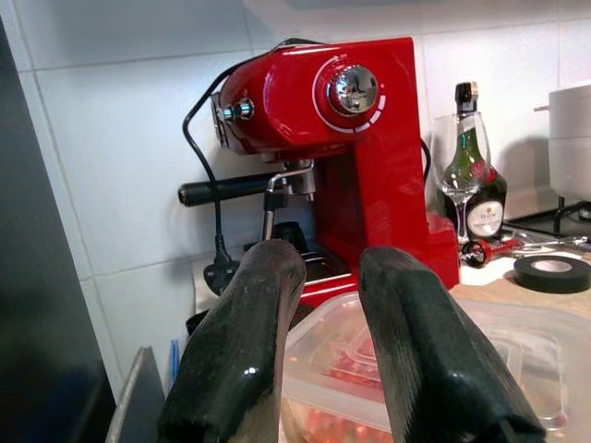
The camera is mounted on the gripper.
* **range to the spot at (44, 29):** 48.2 centimeters
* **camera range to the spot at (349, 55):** 36.9 centimeters
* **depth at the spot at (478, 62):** 66.0 centimeters
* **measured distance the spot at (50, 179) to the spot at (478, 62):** 71.2 centimeters
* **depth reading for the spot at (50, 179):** 50.6 centimeters
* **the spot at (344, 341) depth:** 26.0 centimeters
